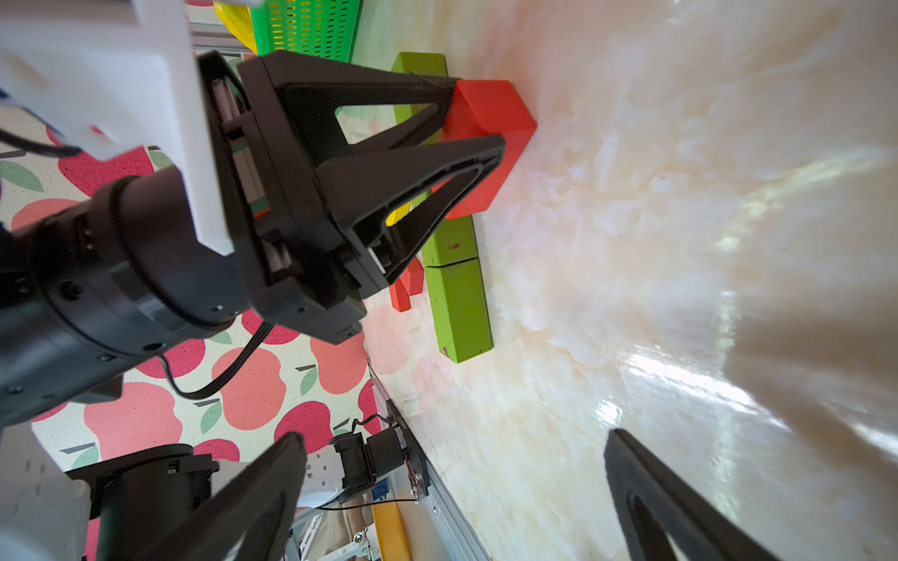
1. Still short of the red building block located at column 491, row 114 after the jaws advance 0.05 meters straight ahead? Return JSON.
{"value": true}
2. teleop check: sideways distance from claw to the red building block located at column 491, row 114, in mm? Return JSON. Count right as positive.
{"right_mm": 17}
